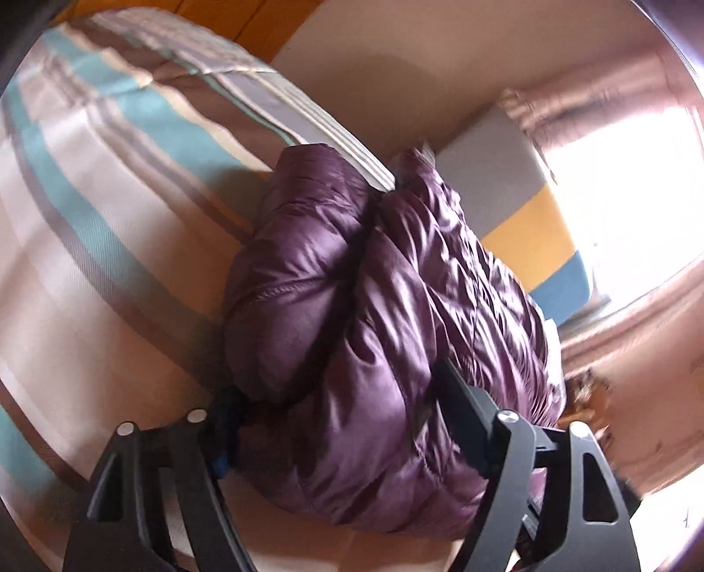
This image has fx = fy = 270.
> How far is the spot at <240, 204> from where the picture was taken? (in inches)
~5.7 inches.
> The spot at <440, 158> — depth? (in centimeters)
~81.7 centimeters.
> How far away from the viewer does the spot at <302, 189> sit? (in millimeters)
~122 millimeters.
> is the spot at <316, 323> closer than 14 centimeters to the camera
Yes.
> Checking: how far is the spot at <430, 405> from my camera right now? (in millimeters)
~103 millimeters.
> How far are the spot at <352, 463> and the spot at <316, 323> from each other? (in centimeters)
~5.0 centimeters.
